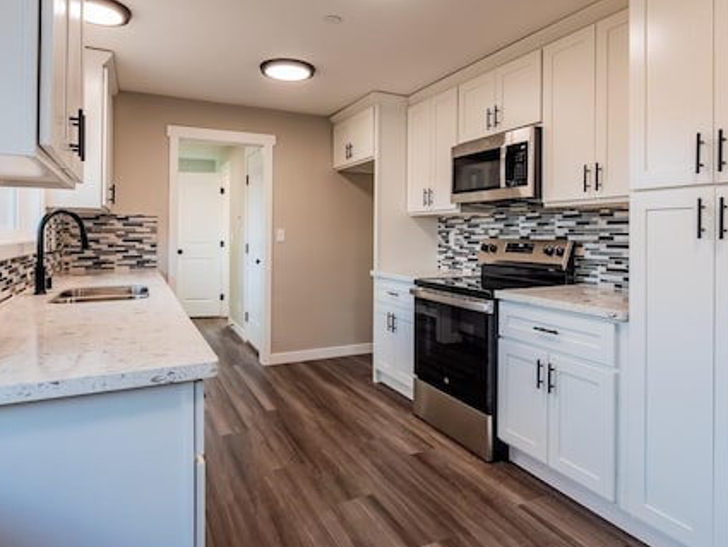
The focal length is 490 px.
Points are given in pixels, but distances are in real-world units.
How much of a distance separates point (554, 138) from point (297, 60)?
1648mm

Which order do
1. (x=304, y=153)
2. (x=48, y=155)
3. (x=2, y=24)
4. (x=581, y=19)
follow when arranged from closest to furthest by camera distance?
(x=2, y=24), (x=48, y=155), (x=581, y=19), (x=304, y=153)

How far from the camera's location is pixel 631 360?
1.89m

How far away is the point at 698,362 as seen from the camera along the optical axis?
1669 mm

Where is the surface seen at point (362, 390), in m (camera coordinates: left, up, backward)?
(0.01, -0.85, -3.71)

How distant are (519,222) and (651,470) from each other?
1.71 metres

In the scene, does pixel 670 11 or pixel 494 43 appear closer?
pixel 670 11

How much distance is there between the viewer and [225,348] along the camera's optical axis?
5.01m

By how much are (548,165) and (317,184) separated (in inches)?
95.4

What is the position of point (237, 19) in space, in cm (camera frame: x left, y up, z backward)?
(66, 132, -247)

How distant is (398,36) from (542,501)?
8.01ft

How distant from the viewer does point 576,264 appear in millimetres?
2751

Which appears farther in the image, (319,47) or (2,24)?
(319,47)

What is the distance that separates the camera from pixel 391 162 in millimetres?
3777

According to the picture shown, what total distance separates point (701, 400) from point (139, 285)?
263 cm

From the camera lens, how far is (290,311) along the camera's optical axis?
176 inches

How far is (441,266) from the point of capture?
4006 millimetres

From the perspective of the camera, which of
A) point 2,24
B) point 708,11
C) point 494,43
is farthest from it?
point 494,43

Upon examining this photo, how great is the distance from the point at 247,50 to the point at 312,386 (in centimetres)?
240

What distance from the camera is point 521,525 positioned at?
2.04 meters

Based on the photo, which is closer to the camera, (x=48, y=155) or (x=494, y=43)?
(x=48, y=155)

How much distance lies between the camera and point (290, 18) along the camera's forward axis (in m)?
2.44

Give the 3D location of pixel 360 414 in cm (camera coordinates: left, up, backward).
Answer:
(2, -90, -323)
